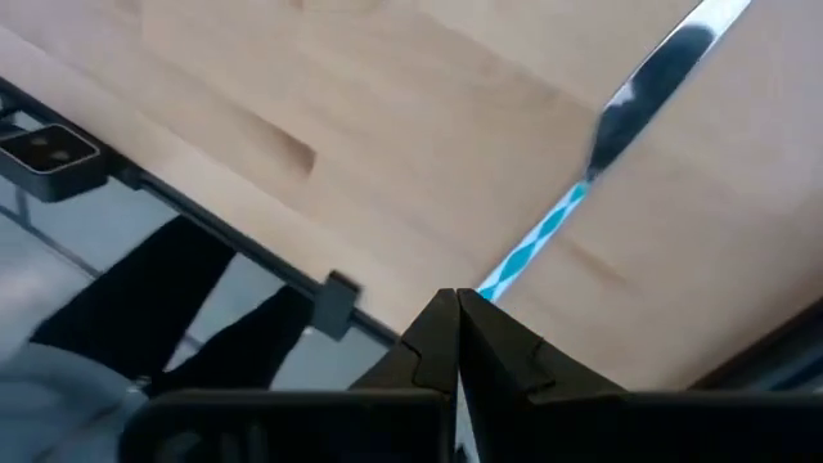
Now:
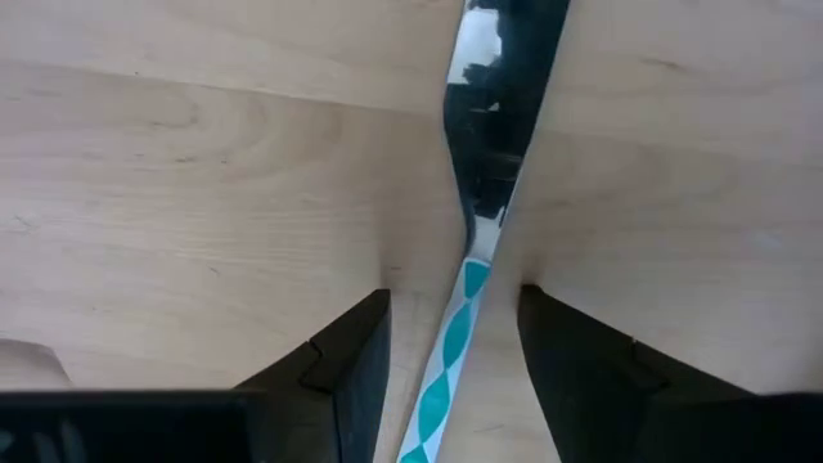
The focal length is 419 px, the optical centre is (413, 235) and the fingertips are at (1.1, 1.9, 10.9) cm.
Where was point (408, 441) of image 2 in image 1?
[495, 273]
